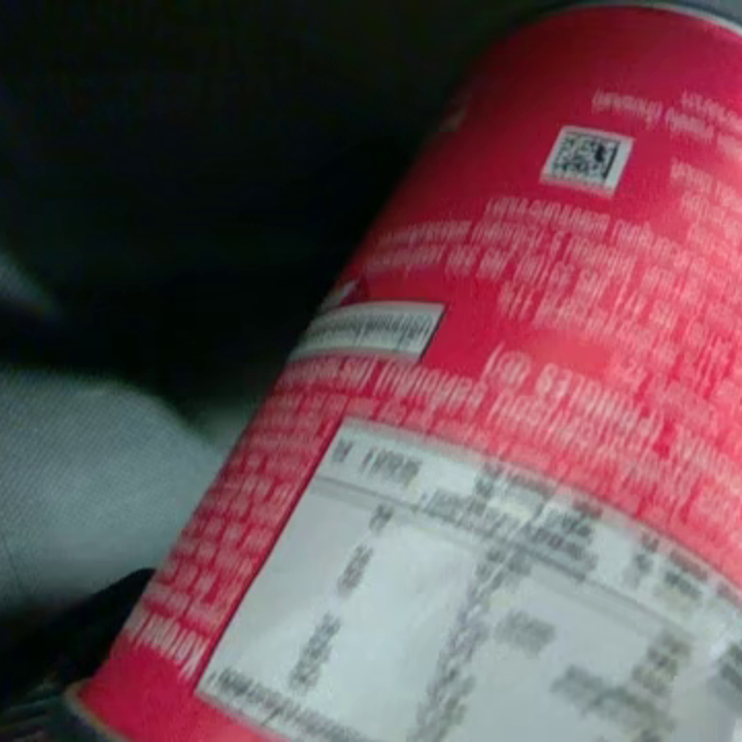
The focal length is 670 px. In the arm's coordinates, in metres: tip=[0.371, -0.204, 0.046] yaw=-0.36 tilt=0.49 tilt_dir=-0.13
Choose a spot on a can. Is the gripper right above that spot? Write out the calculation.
Can: at (477, 559)
Going straight down, the gripper lands at: (317, 450)
Error right in the picture ≈ -0.008 m (as if seen from straight overhead; perspective puts the point's pixel right of the landing spot)
Error up in the picture ≈ 0.027 m (as if seen from straight overhead; perspective puts the point's pixel below the landing spot)
Picture right, in the arm's axes = (cos(yaw), sin(yaw)) = (cos(-0.36), sin(-0.36)) = (0.936, -0.352)
Picture up, in the arm's axes = (-sin(yaw), cos(yaw)) = (0.352, 0.936)
Move = error right × picture right + error up × picture up = -0.008 × (0.936, -0.352) + 0.027 × (0.352, 0.936) = (0.002, 0.028) m
New position = tip + move = (0.371, -0.204) + (0.002, 0.028) = (0.373, -0.176) m
Distance to move = √(0.002² + 0.028²) = 0.028 m
Lined up (within 0.02 m)? 0.028 ≥ 0.02, so no
